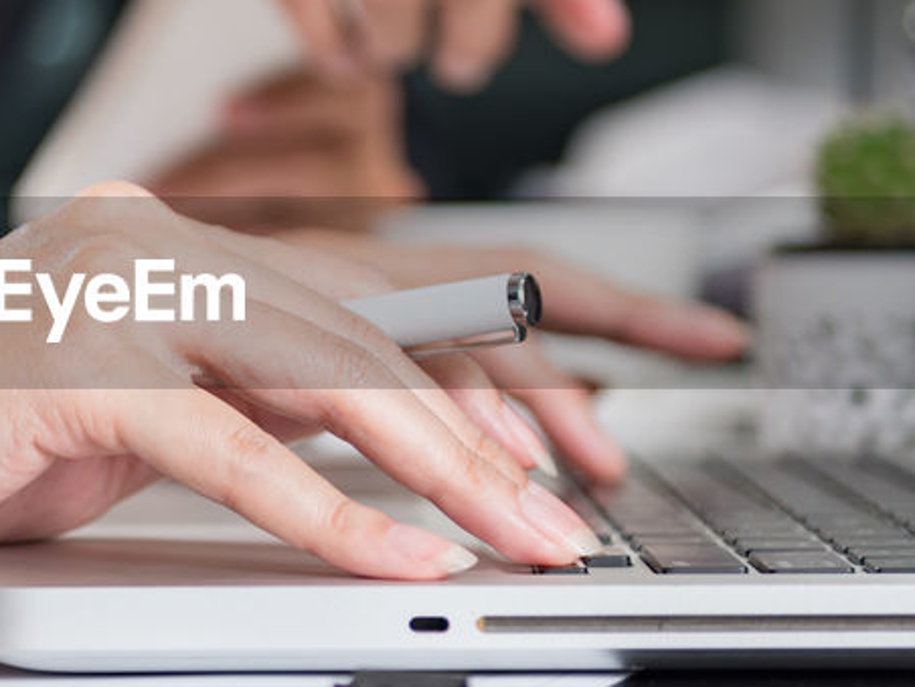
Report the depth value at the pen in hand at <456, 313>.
0.637 m
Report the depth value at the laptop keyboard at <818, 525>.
0.650 m
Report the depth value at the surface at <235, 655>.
0.577 m
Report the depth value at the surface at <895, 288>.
0.838 m
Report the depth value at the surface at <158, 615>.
0.577 m
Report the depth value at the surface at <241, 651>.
0.577 m
